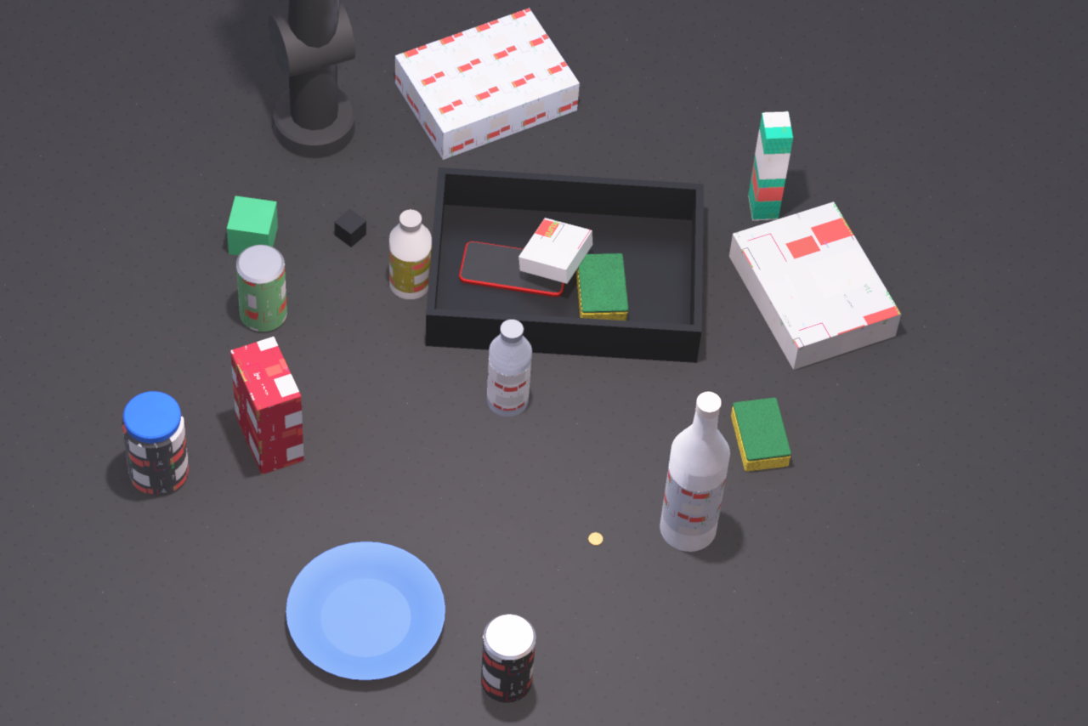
Does the can @ <507, 658> fall at a range of less than 20 feet from the camera? yep
How far away does the bottle @ <509, 371> sit from the point where this was shot (feet)? ~12.5 feet
How far into the scene is the block @ <252, 224>, counting from the camera (feet)? ~13.1 feet
Checking: how far is the box @ <556, 250> from my camera right now (feet)? ~13.1 feet
The spot at pixel <472, 462> — depth (feet)? ~12.7 feet
how far apart the can @ <507, 658> and the bottle @ <509, 371>
Report lengths in feet. ~1.5 feet
The spot at pixel <827, 151> or the spot at pixel <531, 669>: which one is farther away from the camera? the spot at pixel <827, 151>
How far off is the spot at pixel <868, 329> from whoever took this picture (feet)? ~13.0 feet
